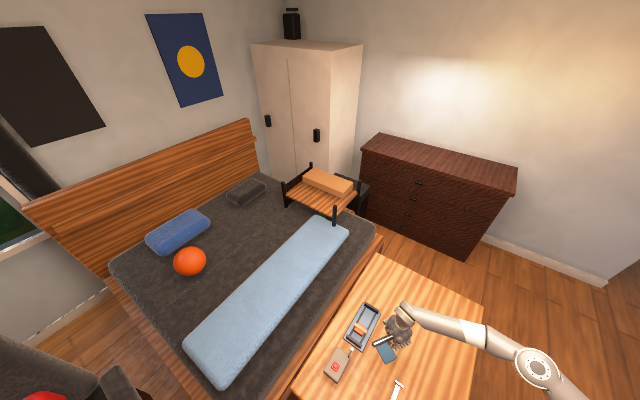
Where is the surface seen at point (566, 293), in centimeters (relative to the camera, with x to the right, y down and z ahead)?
(253.1, 96.0, 234.5)

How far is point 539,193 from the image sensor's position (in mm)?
2288

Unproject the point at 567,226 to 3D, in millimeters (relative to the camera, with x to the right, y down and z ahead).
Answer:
(2492, 267, 2299)

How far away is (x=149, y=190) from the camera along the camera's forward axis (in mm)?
1938

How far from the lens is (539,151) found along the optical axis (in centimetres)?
211.5

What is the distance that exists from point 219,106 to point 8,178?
5.544 feet

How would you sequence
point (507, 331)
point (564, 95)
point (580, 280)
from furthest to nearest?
point (580, 280) > point (507, 331) > point (564, 95)

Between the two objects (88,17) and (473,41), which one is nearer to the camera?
(88,17)

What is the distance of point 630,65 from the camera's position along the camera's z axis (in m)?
1.586

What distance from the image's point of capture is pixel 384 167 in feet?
8.354

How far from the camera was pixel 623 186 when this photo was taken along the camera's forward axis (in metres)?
1.920

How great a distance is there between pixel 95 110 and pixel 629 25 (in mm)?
3811

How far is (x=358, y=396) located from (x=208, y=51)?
299.4 cm

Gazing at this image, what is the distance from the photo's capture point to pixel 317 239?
192.7 cm

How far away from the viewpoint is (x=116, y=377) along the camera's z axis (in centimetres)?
119.8

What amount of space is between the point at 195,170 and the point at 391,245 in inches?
92.04

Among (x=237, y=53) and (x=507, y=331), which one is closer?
(x=507, y=331)

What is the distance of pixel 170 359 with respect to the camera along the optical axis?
5.049 ft

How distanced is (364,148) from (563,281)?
2563 millimetres

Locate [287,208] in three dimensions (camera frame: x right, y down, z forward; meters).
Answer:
(-0.333, 0.087, 2.339)

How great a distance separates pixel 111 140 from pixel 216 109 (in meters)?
1.020

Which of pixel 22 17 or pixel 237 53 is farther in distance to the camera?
pixel 237 53

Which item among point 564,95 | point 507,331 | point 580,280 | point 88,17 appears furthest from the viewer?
point 580,280
